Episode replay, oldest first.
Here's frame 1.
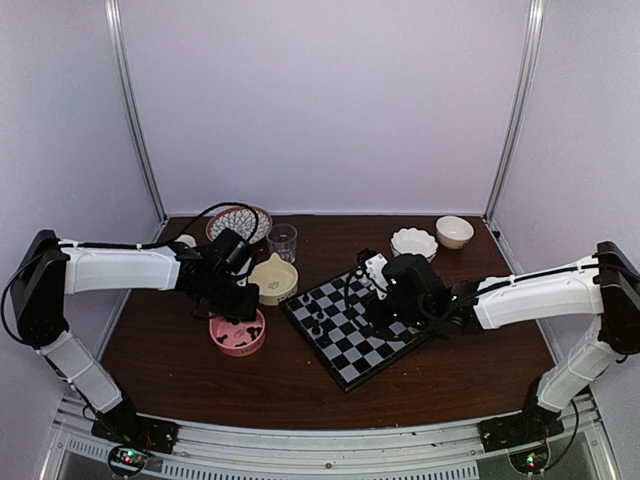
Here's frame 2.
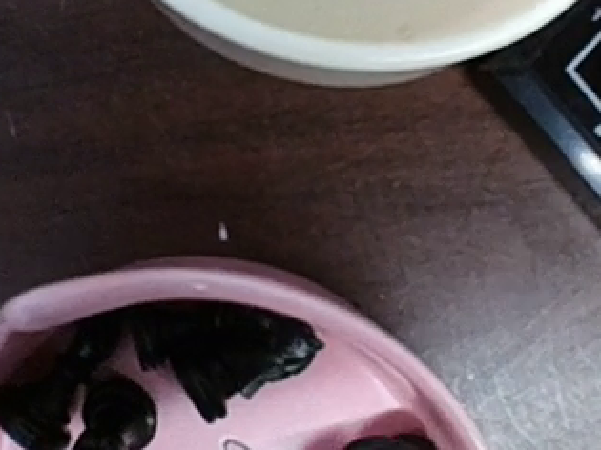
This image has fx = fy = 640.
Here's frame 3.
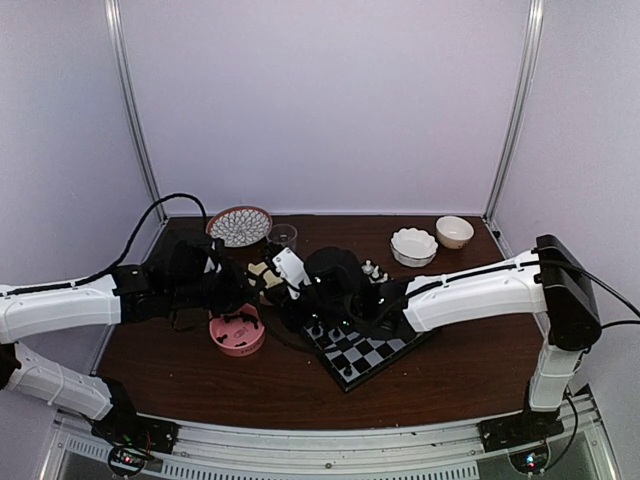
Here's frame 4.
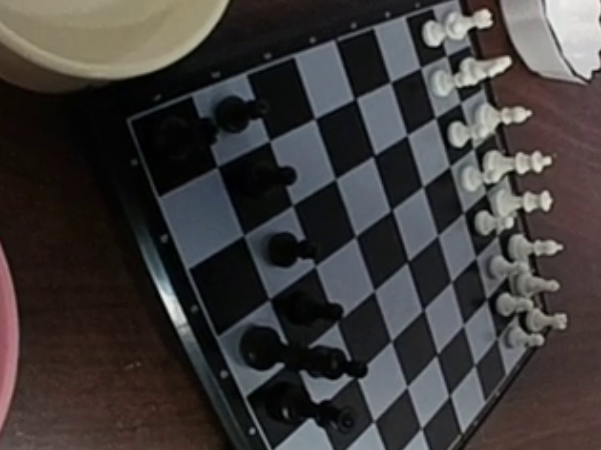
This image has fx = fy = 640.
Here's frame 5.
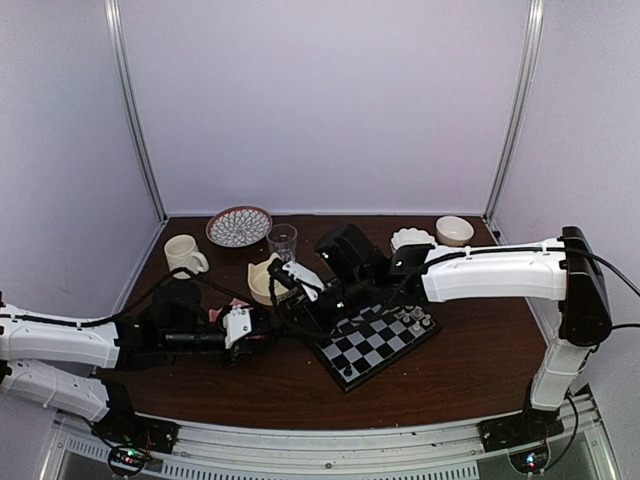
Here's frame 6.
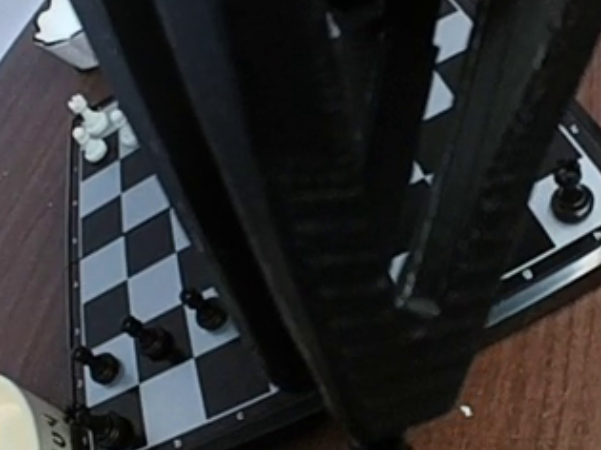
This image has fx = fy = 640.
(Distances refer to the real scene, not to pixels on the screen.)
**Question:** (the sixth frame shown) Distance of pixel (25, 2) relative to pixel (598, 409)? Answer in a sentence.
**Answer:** The actual distance between pixel (598, 409) and pixel (25, 2) is close to 73.4 centimeters.

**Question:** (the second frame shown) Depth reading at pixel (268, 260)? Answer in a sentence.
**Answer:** From the lens, pixel (268, 260) is about 15.2 centimeters away.

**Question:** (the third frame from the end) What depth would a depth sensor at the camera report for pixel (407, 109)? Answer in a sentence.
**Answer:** Relative to the camera, pixel (407, 109) sits at a depth of 35.6 centimeters.

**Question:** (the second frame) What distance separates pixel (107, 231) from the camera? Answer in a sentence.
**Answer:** Pixel (107, 231) has a depth from the camera of 15.0 centimeters.

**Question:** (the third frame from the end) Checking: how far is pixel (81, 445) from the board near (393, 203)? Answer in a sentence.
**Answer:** The board near (393, 203) lies at a distance from pixel (81, 445) of about 20.2 centimeters.

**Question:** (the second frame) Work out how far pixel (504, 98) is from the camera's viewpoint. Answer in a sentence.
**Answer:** From the lens, pixel (504, 98) is about 14.1 centimeters away.

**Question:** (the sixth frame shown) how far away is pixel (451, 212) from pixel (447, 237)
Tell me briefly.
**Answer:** Straight-line distance, pixel (447, 237) to pixel (451, 212): 0.3 centimeters.

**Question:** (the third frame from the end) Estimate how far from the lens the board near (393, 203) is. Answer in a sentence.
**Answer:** The board near (393, 203) appears at a camera distance of 34.6 centimeters.

